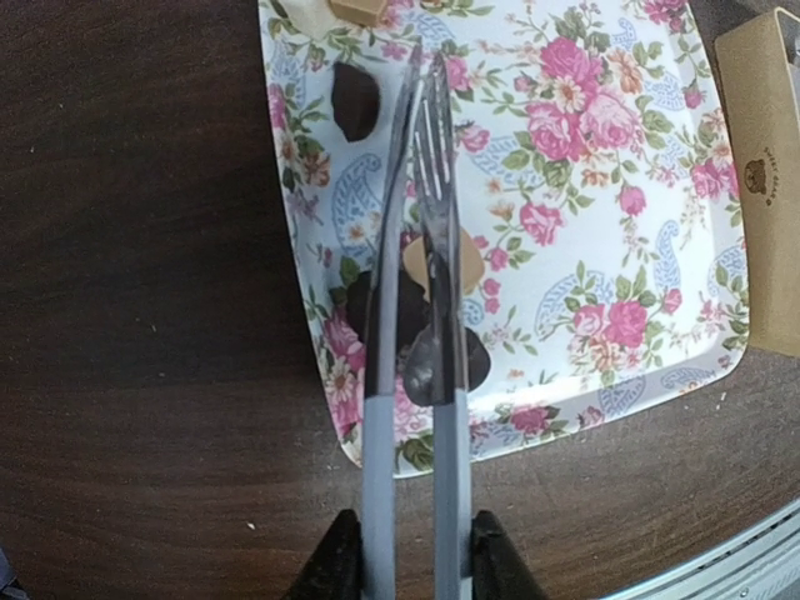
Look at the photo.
Judging by the wrist camera, the tool tip reaches alignment with the tan box @ x=763, y=143 by moving up.
The camera sees the tan box @ x=763, y=143 at a depth of 15.6 cm.
Along the tool axis, the floral tray @ x=606, y=309 sits beyond the tool tip by 9.9 cm.
With the gripper as reference, the tan box @ x=763, y=143 sits to the right.
